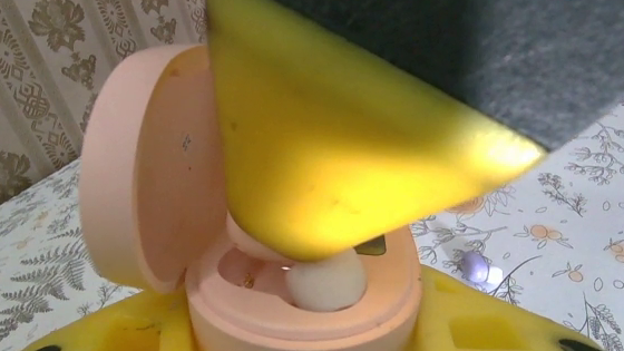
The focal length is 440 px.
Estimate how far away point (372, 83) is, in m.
0.038
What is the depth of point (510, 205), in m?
0.342
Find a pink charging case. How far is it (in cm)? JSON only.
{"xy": [156, 221], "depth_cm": 6.4}
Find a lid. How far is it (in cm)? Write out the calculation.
Pixel: (152, 184)
Endpoints: (140, 51), (160, 291)
Apparent size = sqrt((160 - 140)^2 + (291 - 51)^2) = 241 px
True size ≈ 3.6 cm
Distance = focal length * true size / apparent size = 440 * 3.6 / 241 = 6.6 cm
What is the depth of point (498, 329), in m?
0.066
